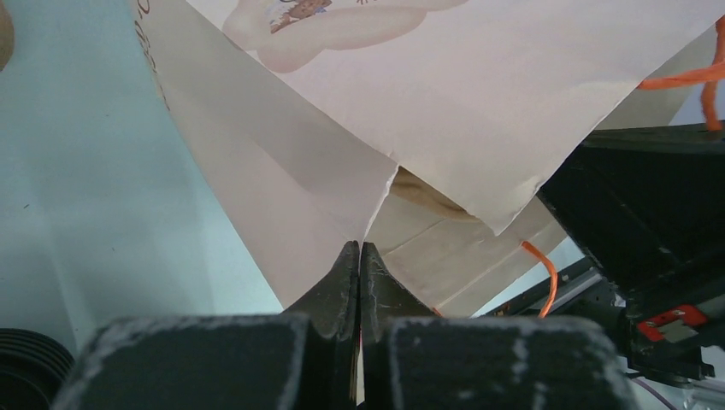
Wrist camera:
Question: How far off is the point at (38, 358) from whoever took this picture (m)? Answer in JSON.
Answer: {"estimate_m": 0.189}

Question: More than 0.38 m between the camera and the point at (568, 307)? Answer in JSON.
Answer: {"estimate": true}

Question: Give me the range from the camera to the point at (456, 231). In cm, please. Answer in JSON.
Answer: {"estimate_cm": 21.3}

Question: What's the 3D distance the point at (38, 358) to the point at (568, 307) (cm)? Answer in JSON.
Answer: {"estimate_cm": 55.2}

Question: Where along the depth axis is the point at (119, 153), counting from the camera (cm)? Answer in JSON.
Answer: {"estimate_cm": 26.7}

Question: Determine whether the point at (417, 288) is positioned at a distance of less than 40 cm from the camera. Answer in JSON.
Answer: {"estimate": true}

